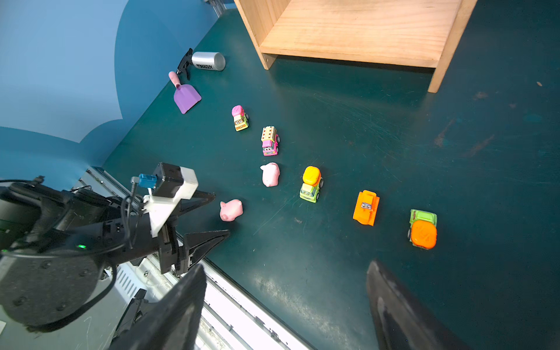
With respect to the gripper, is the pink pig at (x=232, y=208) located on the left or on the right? left
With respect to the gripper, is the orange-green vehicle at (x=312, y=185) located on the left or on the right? right
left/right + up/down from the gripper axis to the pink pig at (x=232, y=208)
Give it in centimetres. 8.7 centimetres left; 14.6 centimetres down
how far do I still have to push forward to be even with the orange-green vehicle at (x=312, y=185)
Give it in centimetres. 20.7 centimetres
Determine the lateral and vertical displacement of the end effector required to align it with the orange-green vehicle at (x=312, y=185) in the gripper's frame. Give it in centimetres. 5.3 centimetres right; 9.0 centimetres down
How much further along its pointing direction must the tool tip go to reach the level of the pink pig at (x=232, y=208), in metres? 0.222 metres
